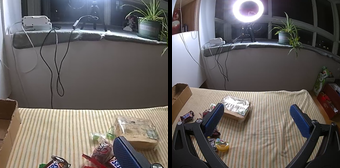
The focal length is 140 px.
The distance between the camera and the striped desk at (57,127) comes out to 0.335m.
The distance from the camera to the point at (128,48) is 0.671m.
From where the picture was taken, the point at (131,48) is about 0.671m away.
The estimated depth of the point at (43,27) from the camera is 0.656m.
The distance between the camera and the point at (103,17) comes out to 1.304m.
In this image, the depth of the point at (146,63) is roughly 0.714m.
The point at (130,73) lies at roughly 0.724m from the camera.
